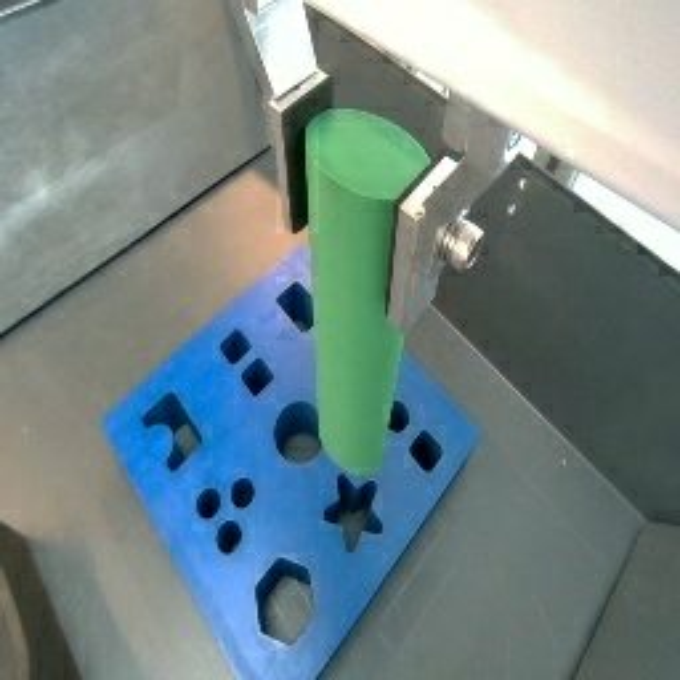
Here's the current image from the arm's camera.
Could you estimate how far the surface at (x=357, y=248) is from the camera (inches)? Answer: 5.1 in
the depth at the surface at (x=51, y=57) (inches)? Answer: 17.2 in
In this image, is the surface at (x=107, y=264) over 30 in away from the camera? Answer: no
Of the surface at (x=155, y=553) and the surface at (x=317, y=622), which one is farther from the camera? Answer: the surface at (x=155, y=553)
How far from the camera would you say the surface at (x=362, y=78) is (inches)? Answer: 17.1 in
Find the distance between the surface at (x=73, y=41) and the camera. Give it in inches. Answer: 17.5 in
